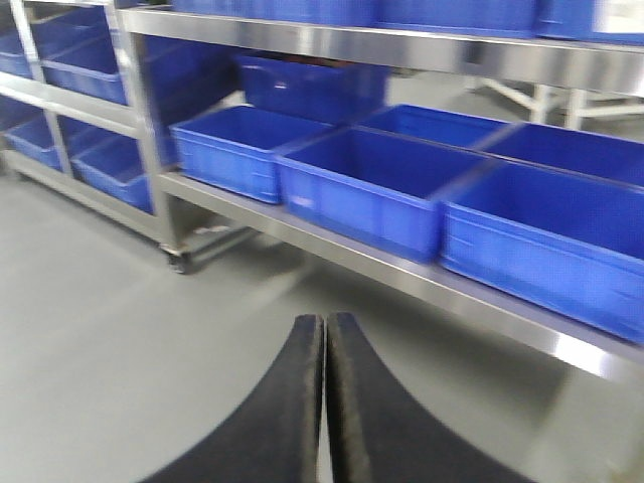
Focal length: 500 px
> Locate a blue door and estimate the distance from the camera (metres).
I can't tell, because I don't see any blue door.
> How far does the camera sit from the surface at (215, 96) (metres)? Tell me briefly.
Estimated at 1.8 m.
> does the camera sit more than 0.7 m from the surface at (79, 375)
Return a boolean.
True
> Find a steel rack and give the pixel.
(332, 45)
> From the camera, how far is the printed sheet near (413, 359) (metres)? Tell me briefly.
I can't see the printed sheet here.
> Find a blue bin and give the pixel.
(367, 185)
